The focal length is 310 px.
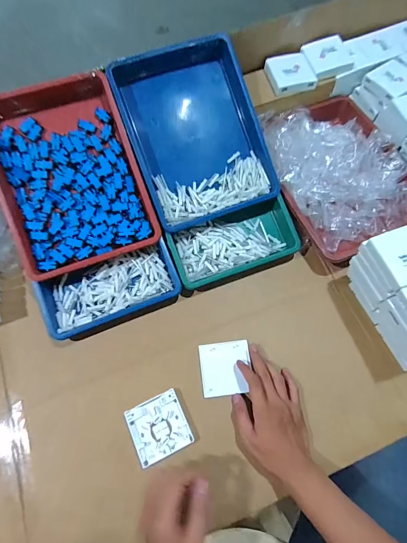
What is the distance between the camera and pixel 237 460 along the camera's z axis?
490 millimetres

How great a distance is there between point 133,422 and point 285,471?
0.240m

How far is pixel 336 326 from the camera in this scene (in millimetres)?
567

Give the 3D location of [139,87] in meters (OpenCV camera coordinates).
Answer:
(-0.115, -0.332, 0.570)

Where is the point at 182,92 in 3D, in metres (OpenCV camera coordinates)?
(-0.039, -0.338, 0.594)

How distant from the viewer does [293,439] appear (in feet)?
1.510

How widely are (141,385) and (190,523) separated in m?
0.234

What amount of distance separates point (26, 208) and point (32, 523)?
497 mm

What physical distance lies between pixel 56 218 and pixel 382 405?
0.644 meters

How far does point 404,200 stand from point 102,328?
2.077 feet

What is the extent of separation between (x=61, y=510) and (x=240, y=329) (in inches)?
15.80

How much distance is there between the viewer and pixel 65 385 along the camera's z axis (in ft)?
1.796

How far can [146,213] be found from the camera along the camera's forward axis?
57.2 centimetres

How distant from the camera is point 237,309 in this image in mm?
610

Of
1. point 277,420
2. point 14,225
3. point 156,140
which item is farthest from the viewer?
point 156,140

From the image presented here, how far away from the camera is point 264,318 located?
596mm

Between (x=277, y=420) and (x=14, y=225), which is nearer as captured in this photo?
(x=277, y=420)

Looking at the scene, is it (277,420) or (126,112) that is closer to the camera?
(277,420)

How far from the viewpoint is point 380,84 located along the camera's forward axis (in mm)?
636

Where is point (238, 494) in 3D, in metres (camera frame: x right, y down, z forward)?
(0.053, 0.340, 0.480)

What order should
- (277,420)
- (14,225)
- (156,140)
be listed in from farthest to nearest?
(156,140)
(14,225)
(277,420)

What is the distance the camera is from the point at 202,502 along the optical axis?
390mm
